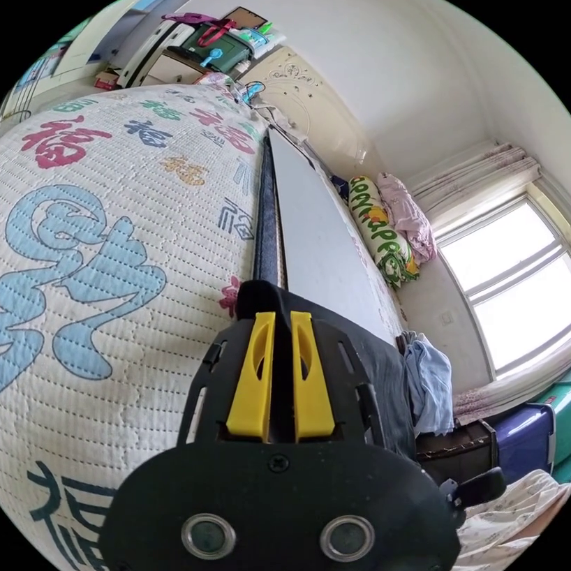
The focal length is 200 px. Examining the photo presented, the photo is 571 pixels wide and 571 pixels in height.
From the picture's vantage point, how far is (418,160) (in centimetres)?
240.2

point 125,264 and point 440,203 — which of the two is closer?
point 125,264

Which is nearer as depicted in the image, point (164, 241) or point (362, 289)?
point (164, 241)

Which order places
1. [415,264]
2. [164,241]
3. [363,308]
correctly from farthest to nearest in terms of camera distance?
[415,264], [363,308], [164,241]

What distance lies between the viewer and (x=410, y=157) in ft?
7.837

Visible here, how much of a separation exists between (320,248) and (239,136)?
557 mm

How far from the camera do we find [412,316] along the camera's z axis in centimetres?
199.3

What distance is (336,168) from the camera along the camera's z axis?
2.507m

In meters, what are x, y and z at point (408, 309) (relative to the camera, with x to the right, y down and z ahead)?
(1.461, 0.251, 2.054)

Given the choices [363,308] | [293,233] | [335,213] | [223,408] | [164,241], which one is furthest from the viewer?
[335,213]

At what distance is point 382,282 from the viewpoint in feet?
5.538

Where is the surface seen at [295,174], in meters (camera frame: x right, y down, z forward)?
(0.048, -0.525, 0.852)

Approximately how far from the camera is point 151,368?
144mm

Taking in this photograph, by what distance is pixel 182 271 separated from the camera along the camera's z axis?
220 millimetres

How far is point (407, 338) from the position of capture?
3.182 ft

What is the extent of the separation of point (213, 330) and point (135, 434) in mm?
139

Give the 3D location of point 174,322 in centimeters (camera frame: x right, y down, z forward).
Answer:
(-11.7, 3.7, 18.5)

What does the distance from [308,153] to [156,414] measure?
2.662m

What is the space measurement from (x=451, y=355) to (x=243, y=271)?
2240 mm

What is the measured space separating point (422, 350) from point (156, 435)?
114.1 centimetres

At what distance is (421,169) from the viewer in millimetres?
2511

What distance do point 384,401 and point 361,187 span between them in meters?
2.439
